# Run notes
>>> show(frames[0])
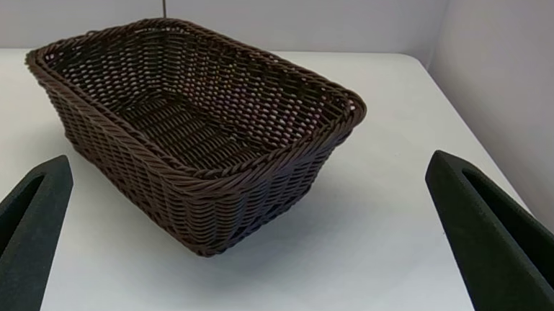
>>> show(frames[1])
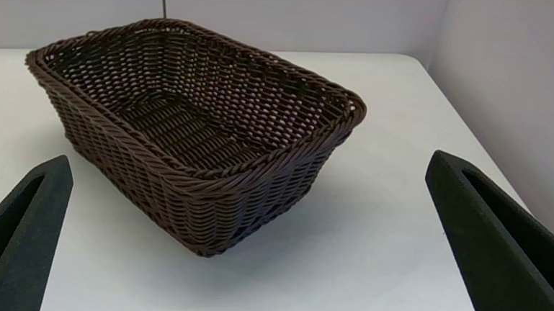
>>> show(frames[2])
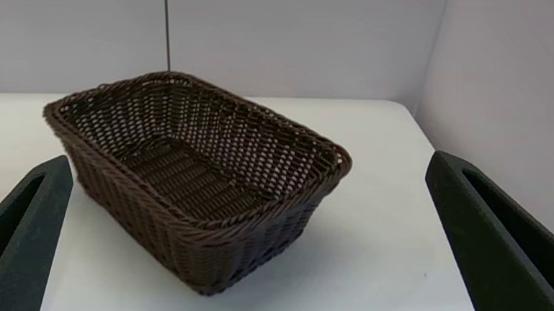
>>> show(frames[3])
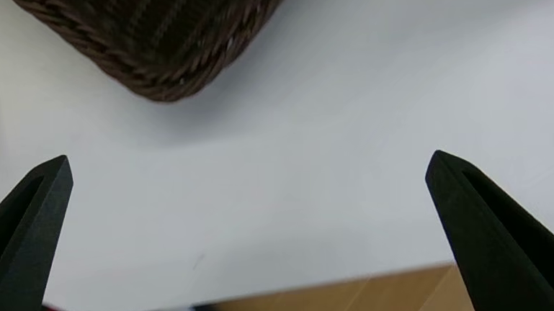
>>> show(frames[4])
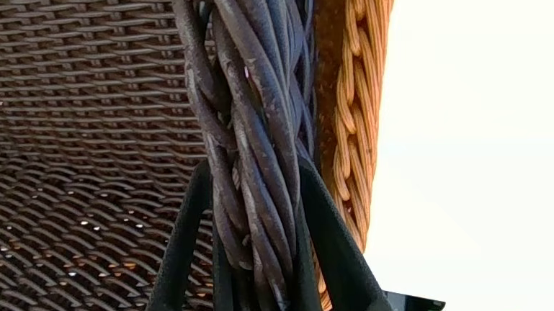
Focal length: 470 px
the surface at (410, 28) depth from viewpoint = 28.4 centimeters
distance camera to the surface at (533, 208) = 27.4 centimeters
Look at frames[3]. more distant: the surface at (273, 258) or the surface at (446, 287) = the surface at (446, 287)
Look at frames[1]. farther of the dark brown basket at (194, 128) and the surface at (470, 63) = the surface at (470, 63)
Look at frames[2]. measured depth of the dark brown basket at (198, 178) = 53.5 centimeters
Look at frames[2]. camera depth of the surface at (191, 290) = 39.8 centimeters
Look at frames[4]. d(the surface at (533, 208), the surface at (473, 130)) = 5.2 centimeters
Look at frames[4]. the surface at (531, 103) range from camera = 27.1 centimeters
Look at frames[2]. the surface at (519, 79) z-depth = 55.9 centimeters
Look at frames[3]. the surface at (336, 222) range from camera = 40.7 centimeters
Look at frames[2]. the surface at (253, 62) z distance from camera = 74.1 centimeters
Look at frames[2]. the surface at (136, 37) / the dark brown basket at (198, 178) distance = 29.2 centimeters
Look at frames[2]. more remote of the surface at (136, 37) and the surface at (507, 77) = the surface at (136, 37)
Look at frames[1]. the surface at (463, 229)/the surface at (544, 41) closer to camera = the surface at (463, 229)
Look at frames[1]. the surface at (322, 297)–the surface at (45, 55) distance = 35.3 centimeters
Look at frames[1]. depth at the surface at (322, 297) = 34.4 centimeters
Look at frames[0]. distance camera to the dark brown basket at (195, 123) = 51.8 centimeters
